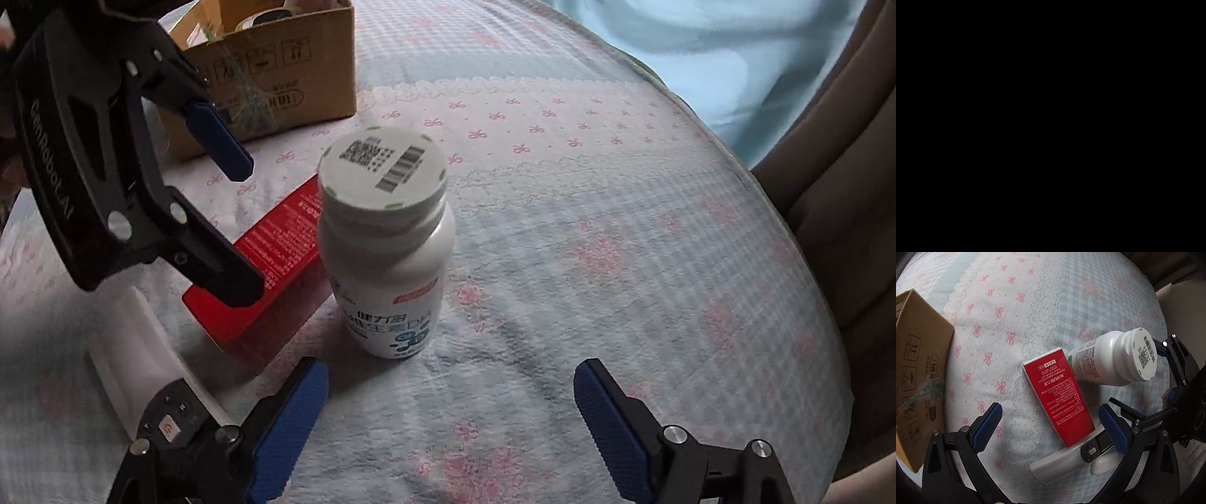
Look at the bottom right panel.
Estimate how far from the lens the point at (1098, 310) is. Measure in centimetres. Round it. About 18 cm
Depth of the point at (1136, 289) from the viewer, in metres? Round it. About 0.23 m
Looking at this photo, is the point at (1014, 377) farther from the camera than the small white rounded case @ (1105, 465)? No
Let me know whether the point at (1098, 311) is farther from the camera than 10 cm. Yes
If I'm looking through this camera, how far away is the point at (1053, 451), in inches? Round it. About 6 in
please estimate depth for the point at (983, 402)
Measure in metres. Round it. About 0.13 m
